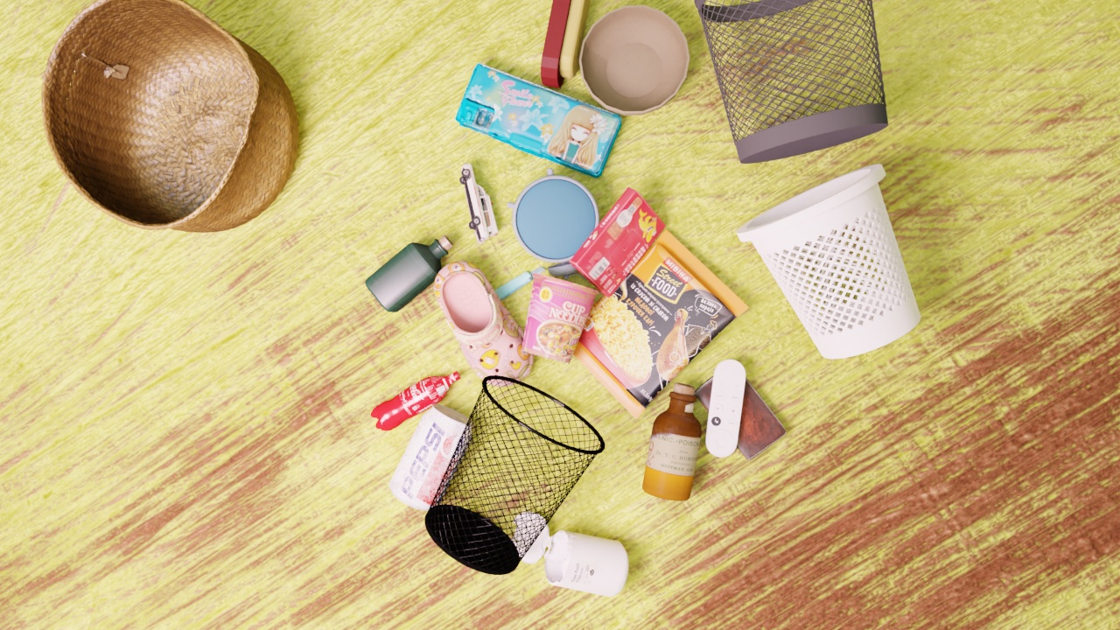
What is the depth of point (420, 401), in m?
1.145
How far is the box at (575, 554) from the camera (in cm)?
113.2
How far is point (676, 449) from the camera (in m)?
1.080
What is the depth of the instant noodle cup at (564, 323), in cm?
111.6
